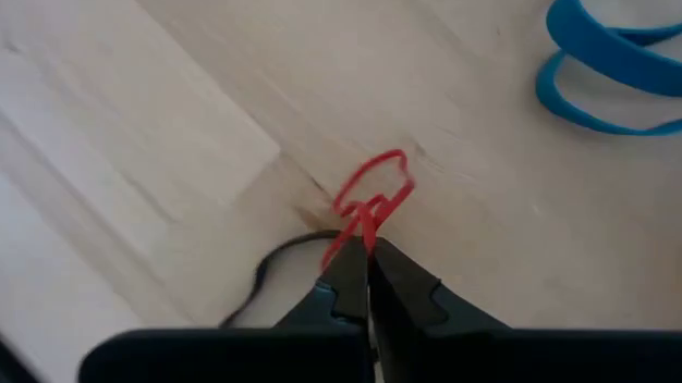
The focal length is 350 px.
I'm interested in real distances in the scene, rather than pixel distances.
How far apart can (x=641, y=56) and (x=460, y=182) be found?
84 millimetres

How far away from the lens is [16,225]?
20.5 cm

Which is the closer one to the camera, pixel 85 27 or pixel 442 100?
pixel 442 100

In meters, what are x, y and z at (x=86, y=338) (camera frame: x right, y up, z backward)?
(-0.147, -0.085, -0.202)

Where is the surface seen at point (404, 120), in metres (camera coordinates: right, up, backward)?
(0.030, 0.034, -0.170)

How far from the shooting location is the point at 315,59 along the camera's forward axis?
17.5 cm

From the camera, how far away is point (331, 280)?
7.4 centimetres

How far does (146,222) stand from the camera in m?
0.192

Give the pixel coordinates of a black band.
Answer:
(260, 271)

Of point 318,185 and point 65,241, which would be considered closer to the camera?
point 318,185

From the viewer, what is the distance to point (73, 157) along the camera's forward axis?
7.73 inches

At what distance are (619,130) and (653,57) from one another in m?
0.029

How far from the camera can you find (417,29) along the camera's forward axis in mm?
167

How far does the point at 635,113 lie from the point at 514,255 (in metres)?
0.080

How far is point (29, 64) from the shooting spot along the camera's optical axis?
0.197 metres

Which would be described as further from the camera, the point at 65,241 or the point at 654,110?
the point at 65,241

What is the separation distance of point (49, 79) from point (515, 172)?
251 millimetres

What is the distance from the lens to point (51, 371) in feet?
0.677
